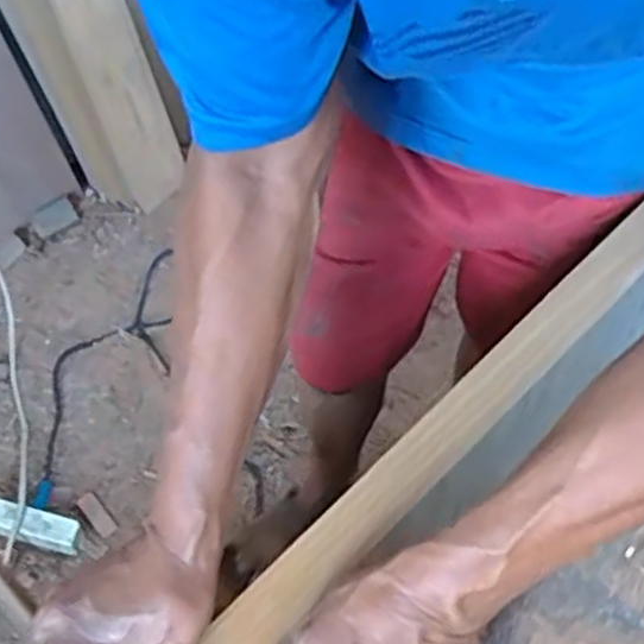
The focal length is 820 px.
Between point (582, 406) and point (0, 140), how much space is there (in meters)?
1.343

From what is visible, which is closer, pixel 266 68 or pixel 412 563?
pixel 266 68

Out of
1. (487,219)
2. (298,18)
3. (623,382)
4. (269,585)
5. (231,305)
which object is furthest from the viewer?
(487,219)

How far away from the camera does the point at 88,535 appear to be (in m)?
1.174

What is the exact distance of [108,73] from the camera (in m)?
1.385

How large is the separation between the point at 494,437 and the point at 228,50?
11.67 inches

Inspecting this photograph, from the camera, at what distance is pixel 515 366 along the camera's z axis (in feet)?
1.853

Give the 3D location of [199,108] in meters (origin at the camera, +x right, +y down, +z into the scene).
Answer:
(-0.061, -0.104, 0.415)

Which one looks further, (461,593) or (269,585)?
(269,585)

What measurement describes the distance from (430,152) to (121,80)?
905 millimetres

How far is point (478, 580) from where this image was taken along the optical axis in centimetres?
42.3

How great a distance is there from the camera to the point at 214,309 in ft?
1.445

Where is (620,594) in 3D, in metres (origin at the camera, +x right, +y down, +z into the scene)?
(0.192, 0.176, 0.518)

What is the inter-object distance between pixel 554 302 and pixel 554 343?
35 millimetres

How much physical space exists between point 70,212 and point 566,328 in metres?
1.182

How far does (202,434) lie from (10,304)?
1.067 m

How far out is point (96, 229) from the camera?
1525mm

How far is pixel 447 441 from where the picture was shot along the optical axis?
0.536m

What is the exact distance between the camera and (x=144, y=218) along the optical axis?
4.898 feet

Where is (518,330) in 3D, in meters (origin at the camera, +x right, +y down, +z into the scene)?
(0.137, 0.008, 0.581)

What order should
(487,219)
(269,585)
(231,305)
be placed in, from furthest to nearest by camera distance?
1. (487,219)
2. (269,585)
3. (231,305)

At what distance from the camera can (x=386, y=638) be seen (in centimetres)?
43.4

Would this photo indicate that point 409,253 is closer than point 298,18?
No
